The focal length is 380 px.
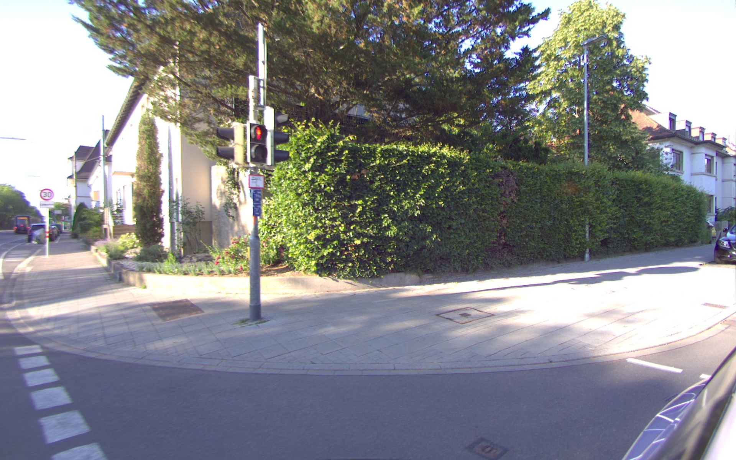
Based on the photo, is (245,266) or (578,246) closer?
(245,266)

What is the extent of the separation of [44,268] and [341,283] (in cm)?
1142

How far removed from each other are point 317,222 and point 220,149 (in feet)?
8.48

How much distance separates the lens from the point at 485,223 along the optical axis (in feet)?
30.4

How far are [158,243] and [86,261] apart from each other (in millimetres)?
4063

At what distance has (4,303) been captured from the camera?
7704 mm

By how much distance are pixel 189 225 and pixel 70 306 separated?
5067 millimetres

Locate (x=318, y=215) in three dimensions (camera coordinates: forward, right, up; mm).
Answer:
(7490, -876, 198)

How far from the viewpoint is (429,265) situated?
8.54 m

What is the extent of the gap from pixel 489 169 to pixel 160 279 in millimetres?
7770

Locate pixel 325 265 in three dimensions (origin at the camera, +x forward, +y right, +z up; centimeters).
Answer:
(772, -76, -78)

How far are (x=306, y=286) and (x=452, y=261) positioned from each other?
3.55 metres

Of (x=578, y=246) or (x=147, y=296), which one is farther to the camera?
(x=578, y=246)

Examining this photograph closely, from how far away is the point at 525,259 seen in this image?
34.9ft

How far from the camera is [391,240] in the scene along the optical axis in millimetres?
7916

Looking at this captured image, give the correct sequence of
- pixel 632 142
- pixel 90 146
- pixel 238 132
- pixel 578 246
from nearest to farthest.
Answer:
pixel 238 132 → pixel 578 246 → pixel 632 142 → pixel 90 146

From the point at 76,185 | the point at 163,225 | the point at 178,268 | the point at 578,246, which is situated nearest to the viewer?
the point at 178,268

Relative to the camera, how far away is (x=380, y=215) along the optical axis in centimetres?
780

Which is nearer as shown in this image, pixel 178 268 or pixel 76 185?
pixel 178 268

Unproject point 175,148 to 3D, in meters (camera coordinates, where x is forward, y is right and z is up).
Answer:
(12.78, -6.30, 2.48)

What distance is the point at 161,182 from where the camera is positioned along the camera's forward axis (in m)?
13.4

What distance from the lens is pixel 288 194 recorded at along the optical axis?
781cm

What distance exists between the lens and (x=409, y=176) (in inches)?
309
